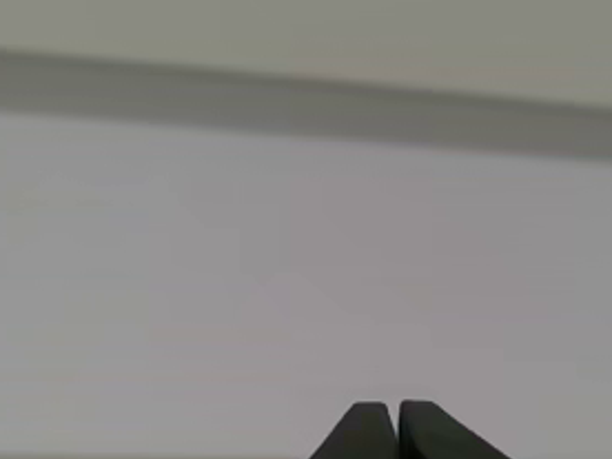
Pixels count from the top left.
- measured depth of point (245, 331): 21.5 in
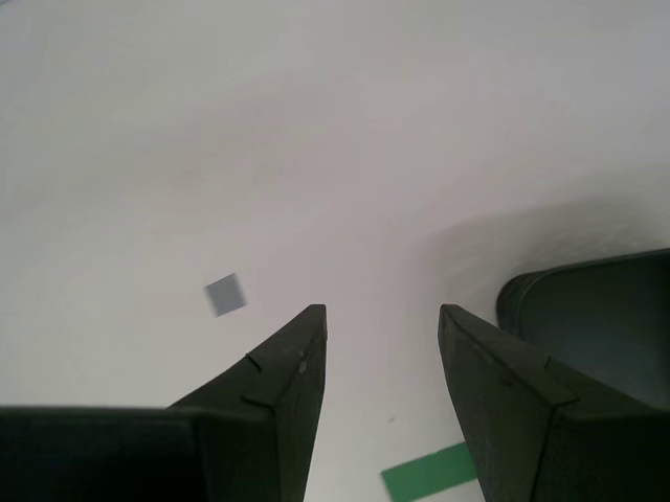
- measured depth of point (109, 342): 12.0 in
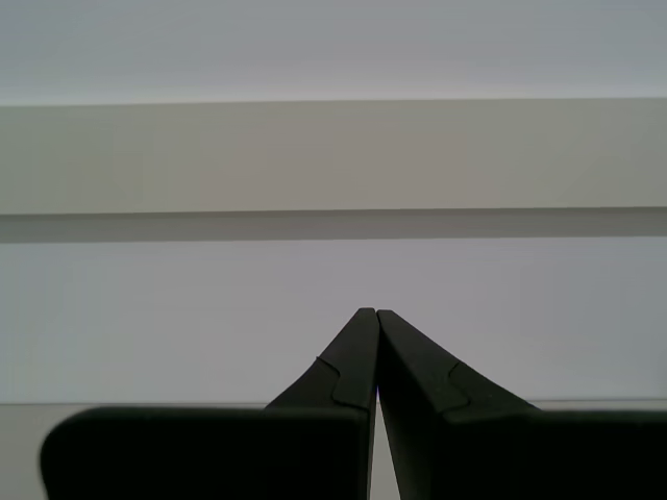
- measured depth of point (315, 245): 16.6 in
